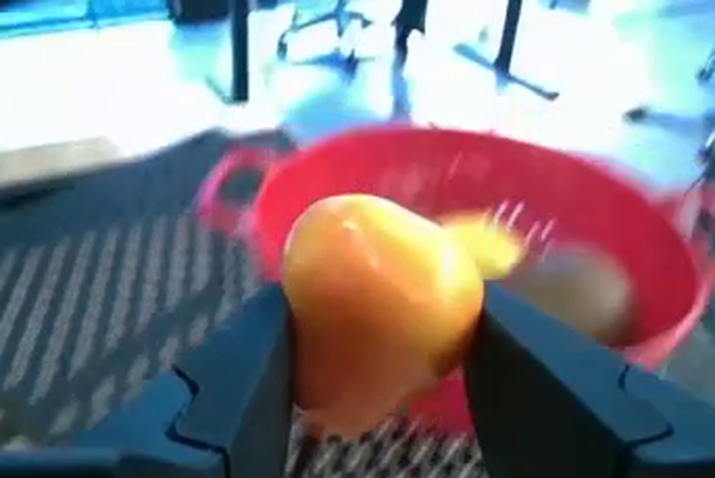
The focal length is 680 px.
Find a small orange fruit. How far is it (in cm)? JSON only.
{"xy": [376, 282], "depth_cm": 9.0}
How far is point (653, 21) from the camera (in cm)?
411.2
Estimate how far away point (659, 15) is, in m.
4.256
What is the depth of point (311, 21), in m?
3.521
